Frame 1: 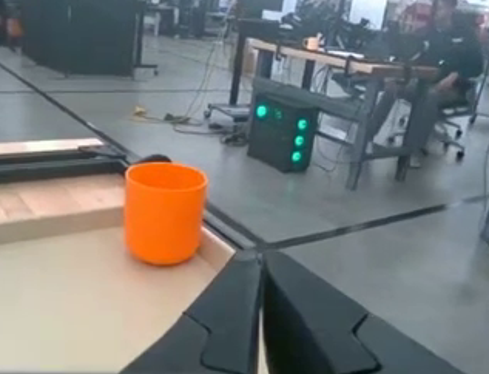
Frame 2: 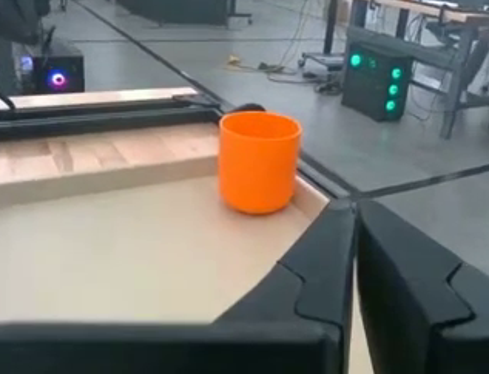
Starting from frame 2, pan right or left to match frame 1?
right

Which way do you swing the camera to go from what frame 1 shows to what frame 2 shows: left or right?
left

